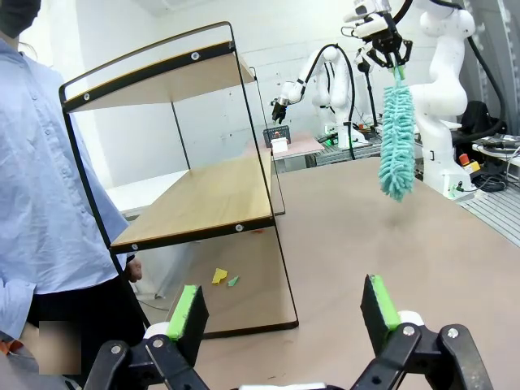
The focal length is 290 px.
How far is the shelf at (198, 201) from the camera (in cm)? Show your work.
True size ≈ 19.0 cm
Opposite edges: (138, 216), (265, 185)
Apparent size = √((265 - 138)² + (216 - 185)²) = 131 px
Distance = focal length · true size / apparent size = 290 · 19.0 / 131 = 42.1 cm
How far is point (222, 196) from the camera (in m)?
0.411
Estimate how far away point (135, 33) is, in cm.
240.5
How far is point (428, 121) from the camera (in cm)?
84.3
